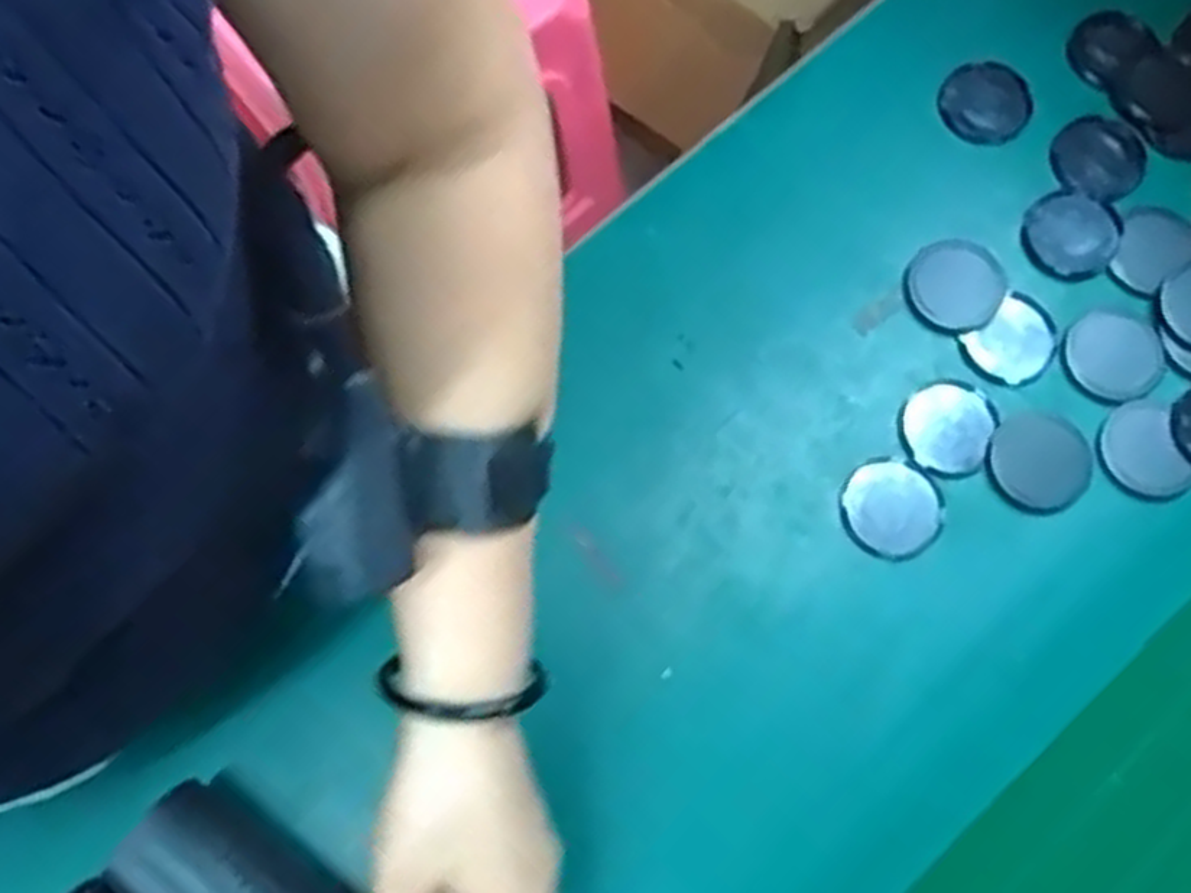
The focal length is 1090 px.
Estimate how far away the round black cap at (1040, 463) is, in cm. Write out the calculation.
Edge pixels: (986, 463), (1093, 463)
True size ≈ 5.4 cm
Size in the image = 1093 - 986 = 107 px
Depth = focal length × true size / size in the image = 1090 × 5.4 / 107 = 55.0 cm
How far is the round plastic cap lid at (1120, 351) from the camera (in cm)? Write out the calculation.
Edge pixels: (1062, 356), (1165, 357)
True size ≈ 5.4 cm
Size in the image = √((1165 - 1062)² + (357 - 356)²) = 103 px
Depth = focal length × true size / size in the image = 1090 × 5.4 / 103 = 57.1 cm
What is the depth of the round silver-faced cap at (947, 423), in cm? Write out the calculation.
Edge pixels: (897, 424), (997, 424)
True size ≈ 5.2 cm
Size in the image = 997 - 897 = 100 px
Depth = focal length × true size / size in the image = 1090 × 5.2 / 100 = 56.7 cm
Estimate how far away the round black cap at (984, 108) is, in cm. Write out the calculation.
Edge pixels: (936, 103), (1032, 103)
True size ≈ 5.4 cm
Size in the image = 1032 - 936 = 96 px
Depth = focal length × true size / size in the image = 1090 × 5.4 / 96 = 61.3 cm
